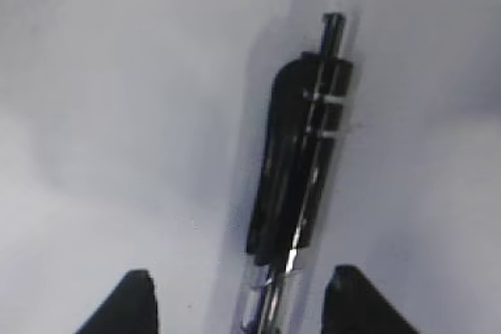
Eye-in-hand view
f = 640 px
1. Figure out whether the pen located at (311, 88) lies left or right of the hand.
right
2. in gripper frame, up/down to the pen? Report lengths in cm. Just the number. Use signs: + is up.
3.0
3. Determine the axial distance between the fingertips and the pen. Report lengths in cm. Just the number.
2.8
